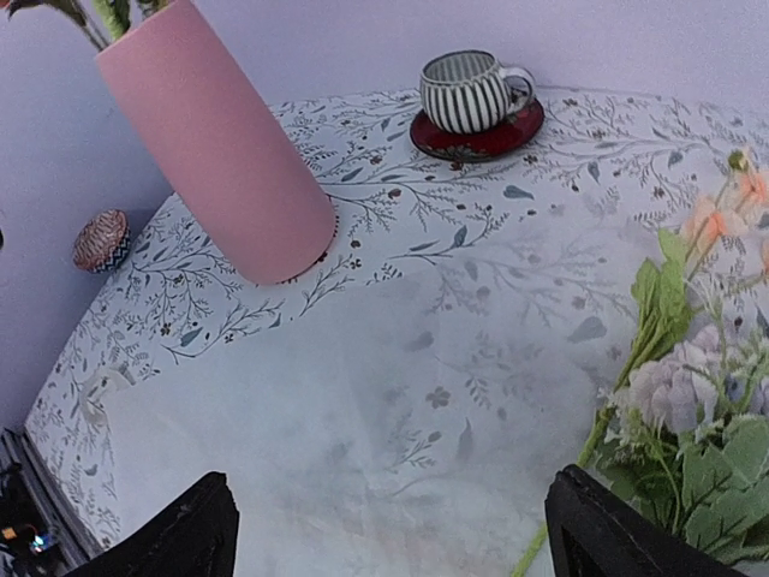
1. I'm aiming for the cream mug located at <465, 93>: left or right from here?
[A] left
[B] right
B
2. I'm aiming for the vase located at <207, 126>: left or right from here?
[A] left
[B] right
A
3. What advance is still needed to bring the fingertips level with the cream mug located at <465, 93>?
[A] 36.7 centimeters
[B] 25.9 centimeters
A
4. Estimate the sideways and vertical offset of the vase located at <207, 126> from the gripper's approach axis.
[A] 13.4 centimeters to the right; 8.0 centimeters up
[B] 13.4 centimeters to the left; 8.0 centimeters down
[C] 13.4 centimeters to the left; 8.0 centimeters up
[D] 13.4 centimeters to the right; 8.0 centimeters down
C
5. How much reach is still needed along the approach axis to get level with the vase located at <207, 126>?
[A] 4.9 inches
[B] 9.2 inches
B
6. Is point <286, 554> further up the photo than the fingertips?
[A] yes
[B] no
B
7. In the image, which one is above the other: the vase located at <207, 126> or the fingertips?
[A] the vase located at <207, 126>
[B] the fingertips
A
